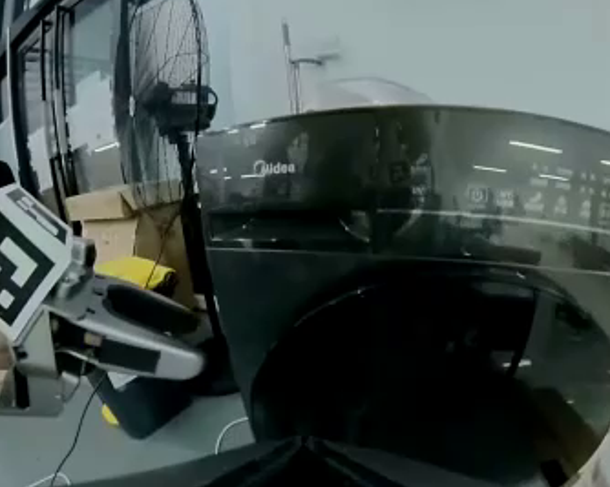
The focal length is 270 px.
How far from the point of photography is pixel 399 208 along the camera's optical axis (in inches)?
9.73

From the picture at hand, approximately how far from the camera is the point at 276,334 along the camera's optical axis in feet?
1.093

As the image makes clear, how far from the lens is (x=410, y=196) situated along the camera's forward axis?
242 millimetres

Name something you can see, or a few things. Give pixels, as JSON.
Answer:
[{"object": "standing fan", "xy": [163, 77]}]

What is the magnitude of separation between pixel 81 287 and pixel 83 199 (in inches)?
55.65

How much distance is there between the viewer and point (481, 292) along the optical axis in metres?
0.225

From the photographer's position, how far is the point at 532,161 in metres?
0.202

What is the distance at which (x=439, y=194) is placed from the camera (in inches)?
9.18

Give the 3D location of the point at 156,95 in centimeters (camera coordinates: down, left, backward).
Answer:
(-48.4, 46.0, -79.6)

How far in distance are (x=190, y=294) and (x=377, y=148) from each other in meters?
1.518

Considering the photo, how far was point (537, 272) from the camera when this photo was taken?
216mm

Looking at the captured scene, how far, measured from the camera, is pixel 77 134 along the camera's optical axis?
174.3 cm

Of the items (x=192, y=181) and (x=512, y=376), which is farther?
(x=192, y=181)

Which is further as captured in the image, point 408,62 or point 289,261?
point 408,62

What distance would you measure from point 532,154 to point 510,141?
0.023 m

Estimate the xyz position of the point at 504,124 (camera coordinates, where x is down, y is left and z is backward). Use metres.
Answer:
(-0.109, -0.167, -0.205)

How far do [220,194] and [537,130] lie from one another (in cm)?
31.8

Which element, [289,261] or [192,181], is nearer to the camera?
[289,261]
